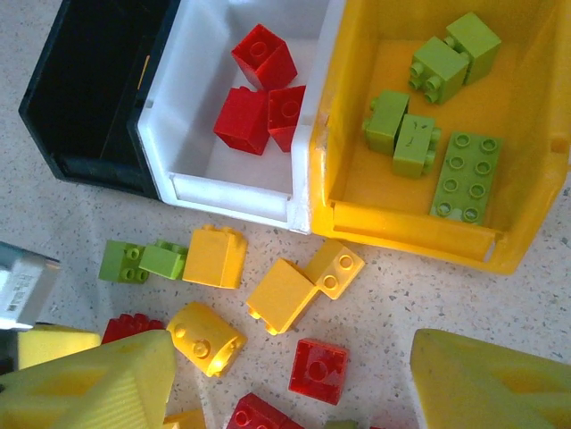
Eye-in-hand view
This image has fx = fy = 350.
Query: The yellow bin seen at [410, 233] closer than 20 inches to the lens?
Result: yes
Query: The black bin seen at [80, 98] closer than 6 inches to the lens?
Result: no
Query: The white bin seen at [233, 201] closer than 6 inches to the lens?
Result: no
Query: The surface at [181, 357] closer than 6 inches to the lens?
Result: no
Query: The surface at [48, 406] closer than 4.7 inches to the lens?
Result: yes
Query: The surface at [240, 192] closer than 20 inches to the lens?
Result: yes
